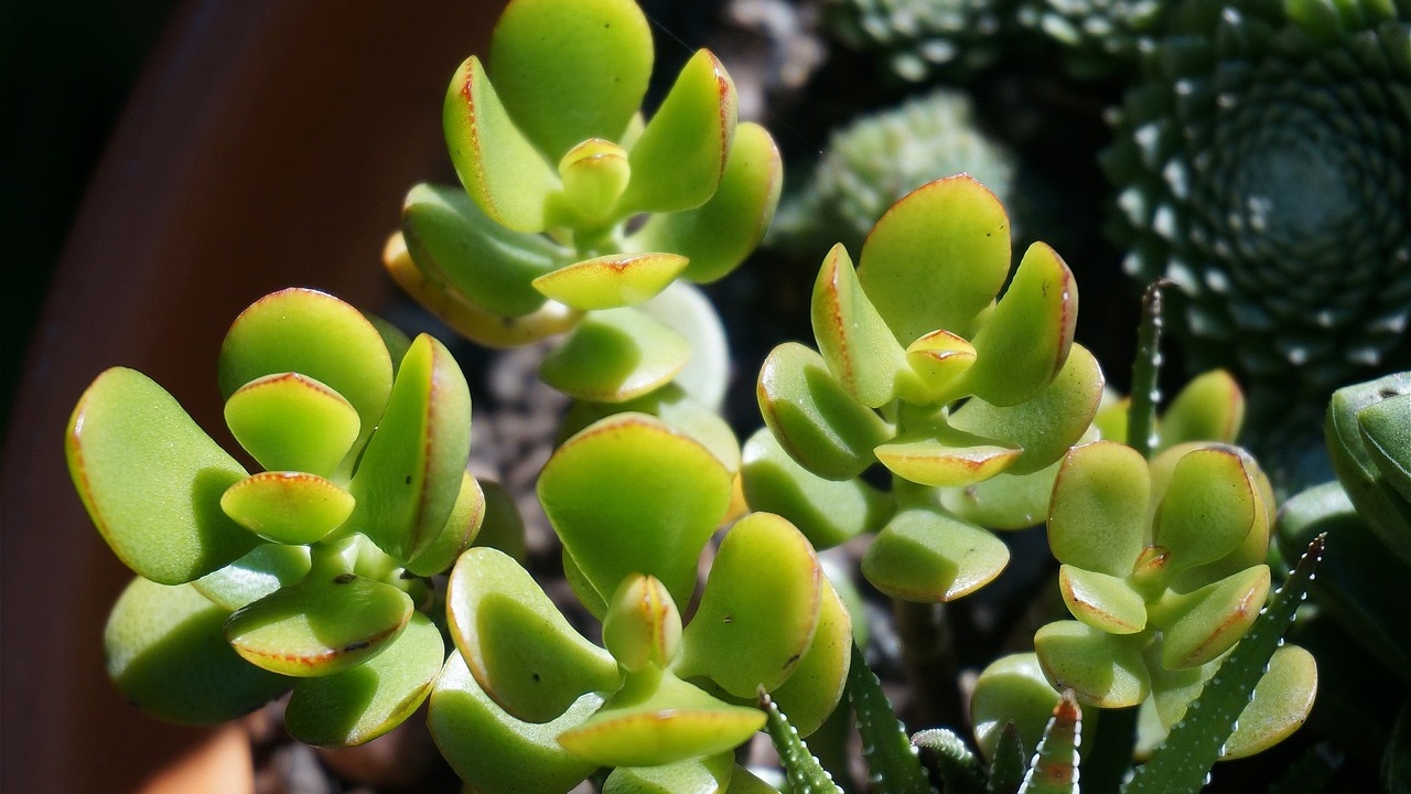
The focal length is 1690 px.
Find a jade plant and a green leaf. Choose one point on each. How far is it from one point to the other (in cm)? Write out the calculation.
Jade plant: pixel (286, 523), depth ≈ 25.4 cm
Green leaf: pixel (413, 455), depth ≈ 25.1 cm
Difference in the image plane ≈ 2.2 cm
Depth difference = 25.4 − 25.1 = 0.3 cm
Straight-line distance = √(difference in the image plane² + depth difference²) = √(2.2² + 0.3²) = 2.2 cm
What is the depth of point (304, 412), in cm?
25.3
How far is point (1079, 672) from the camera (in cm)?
26.5
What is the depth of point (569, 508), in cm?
25.1
